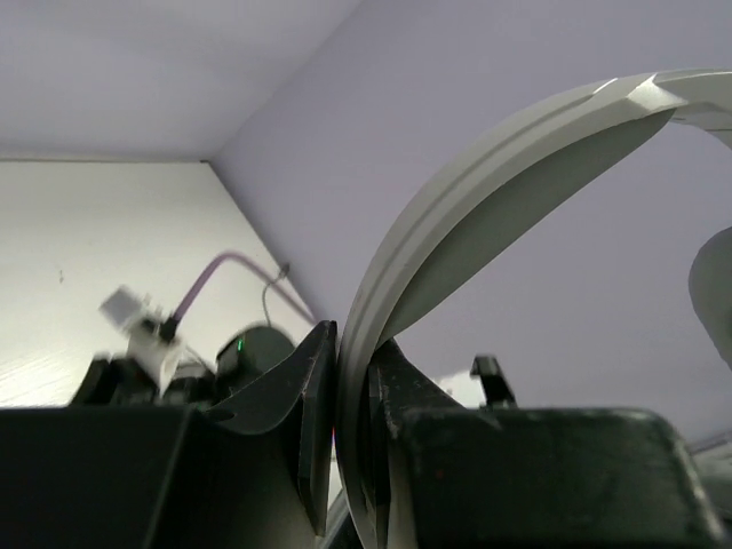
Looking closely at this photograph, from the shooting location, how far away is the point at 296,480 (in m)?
0.07

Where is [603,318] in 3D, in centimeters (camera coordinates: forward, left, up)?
(79.1, -41.6, -6.7)

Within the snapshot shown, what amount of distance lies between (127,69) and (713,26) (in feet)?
2.78

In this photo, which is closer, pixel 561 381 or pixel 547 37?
pixel 547 37

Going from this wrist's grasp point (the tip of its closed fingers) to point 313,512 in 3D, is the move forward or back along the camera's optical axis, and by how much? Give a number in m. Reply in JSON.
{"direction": "back", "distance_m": 0.059}

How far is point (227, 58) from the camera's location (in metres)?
0.74

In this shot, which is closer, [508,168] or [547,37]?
[508,168]

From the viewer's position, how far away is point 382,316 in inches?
4.13

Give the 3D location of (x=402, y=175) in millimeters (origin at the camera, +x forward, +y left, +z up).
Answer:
(873, -64, 205)

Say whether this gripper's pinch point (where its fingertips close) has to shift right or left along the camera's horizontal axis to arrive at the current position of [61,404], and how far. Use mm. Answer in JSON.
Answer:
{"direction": "left", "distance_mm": 346}

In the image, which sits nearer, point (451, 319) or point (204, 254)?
point (204, 254)

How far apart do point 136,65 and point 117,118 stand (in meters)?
0.11

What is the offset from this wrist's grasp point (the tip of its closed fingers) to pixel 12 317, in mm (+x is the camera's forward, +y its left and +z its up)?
(369, 413, -27)

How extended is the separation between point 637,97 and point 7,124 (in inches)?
29.60

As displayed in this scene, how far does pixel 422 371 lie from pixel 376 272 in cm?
86.7

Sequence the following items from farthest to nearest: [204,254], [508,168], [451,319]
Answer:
[451,319]
[204,254]
[508,168]

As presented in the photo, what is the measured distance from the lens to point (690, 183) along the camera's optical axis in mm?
695

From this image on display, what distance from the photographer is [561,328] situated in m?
0.82

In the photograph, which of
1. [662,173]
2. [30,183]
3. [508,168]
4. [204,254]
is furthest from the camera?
[204,254]

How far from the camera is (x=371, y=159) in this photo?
2.912ft

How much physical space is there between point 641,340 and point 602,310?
0.268 ft

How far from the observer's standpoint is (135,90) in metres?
0.68

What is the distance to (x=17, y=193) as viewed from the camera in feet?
2.00

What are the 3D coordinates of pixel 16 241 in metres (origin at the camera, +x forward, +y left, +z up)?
(0.572, 0.456, 0.050)

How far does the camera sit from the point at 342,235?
37.33 inches

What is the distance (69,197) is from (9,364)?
11.39 inches

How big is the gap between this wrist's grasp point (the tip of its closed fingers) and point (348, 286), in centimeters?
82.1
